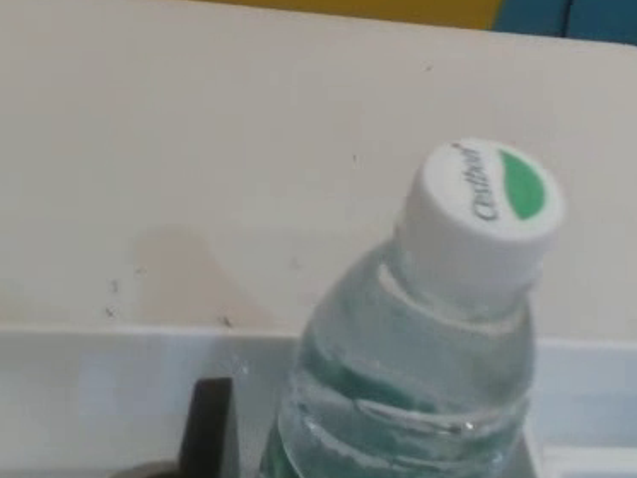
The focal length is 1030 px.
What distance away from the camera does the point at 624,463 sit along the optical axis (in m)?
0.314

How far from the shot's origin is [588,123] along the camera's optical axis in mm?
577

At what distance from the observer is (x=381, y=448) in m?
0.243

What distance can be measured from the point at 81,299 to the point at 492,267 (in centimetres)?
23.7

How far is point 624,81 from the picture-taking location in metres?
0.615

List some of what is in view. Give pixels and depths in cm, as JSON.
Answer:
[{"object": "bottle", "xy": [424, 379], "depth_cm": 23.6}]

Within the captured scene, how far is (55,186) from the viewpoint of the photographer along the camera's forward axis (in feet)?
1.488

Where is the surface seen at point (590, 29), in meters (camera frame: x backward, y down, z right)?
(-0.968, -0.194, 0.250)

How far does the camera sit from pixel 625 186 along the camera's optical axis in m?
0.544

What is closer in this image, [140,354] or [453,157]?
[453,157]

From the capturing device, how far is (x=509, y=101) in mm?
577

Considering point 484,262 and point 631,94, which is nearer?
point 484,262

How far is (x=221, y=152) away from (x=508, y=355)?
276mm

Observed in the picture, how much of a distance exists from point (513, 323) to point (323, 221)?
0.800 ft

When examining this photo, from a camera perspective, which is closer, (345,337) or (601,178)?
(345,337)

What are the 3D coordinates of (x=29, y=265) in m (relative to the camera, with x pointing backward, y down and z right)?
(-0.419, 0.011, -0.118)

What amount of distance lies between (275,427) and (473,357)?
0.069 m

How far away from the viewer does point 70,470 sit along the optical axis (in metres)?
0.352
